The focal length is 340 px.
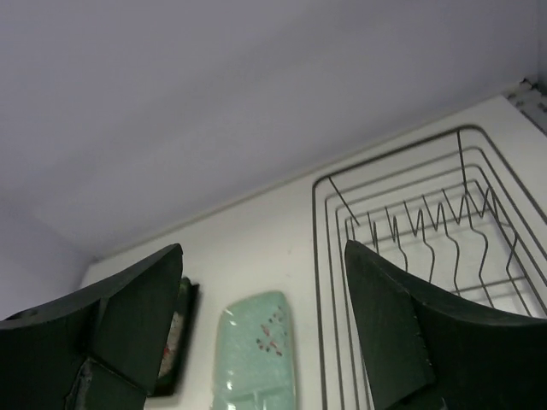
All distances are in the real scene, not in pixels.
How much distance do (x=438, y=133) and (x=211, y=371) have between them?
58.1cm

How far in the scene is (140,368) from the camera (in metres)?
0.10

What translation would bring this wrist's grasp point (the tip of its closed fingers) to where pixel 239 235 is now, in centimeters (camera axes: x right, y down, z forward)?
(-7.2, 4.1, 58.9)

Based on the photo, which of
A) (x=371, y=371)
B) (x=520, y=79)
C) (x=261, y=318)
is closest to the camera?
(x=371, y=371)

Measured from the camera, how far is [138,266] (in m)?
0.12

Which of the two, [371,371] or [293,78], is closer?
[371,371]

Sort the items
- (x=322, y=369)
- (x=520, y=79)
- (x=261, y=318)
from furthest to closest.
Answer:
1. (x=520, y=79)
2. (x=261, y=318)
3. (x=322, y=369)

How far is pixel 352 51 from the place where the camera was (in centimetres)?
59.4

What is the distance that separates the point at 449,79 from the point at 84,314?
2.325 feet

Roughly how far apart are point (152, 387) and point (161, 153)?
2.267 feet

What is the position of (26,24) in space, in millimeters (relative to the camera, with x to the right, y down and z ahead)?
(-416, -307, 560)

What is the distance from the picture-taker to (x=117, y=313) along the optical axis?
0.296 feet

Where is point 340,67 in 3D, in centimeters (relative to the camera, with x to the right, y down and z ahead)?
(11.9, -25.5, 61.4)

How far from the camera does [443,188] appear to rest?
54.9 centimetres

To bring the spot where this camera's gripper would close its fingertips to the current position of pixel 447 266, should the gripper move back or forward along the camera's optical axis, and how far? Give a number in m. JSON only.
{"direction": "forward", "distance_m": 0.314}

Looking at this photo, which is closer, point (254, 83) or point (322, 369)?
point (322, 369)

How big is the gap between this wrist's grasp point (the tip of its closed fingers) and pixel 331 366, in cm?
37.1

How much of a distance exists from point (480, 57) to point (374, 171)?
0.27 metres

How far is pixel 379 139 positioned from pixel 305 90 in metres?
0.19

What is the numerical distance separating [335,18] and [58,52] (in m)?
0.49

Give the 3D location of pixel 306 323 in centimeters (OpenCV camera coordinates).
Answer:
(4.8, 17.7, 51.5)

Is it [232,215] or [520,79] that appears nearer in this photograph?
[520,79]

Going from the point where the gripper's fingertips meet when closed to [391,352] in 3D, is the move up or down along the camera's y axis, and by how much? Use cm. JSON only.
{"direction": "down", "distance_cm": 2.1}

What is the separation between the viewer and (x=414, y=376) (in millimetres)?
78

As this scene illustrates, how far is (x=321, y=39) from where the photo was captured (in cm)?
58.1

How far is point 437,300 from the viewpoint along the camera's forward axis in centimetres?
8.4

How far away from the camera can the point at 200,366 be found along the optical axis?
1.834ft
